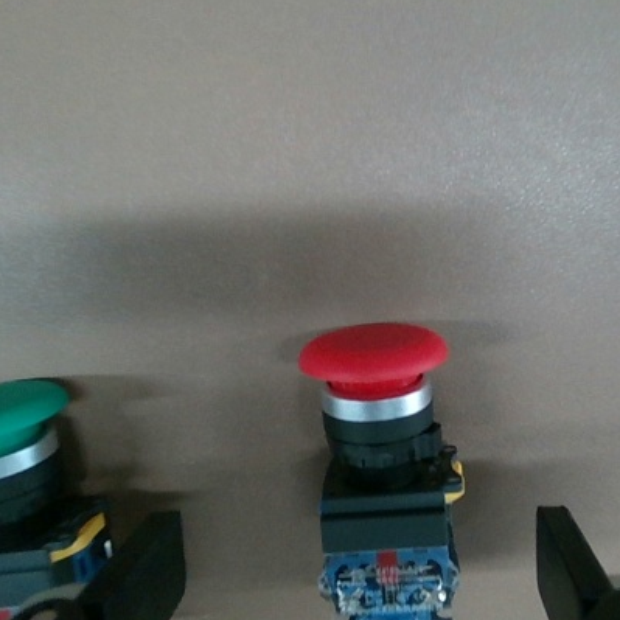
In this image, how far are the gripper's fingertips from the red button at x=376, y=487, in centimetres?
approximately 1.2 cm
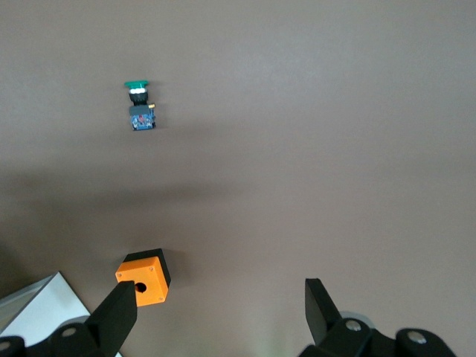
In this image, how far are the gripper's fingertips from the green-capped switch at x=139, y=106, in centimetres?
approximately 38.3 cm
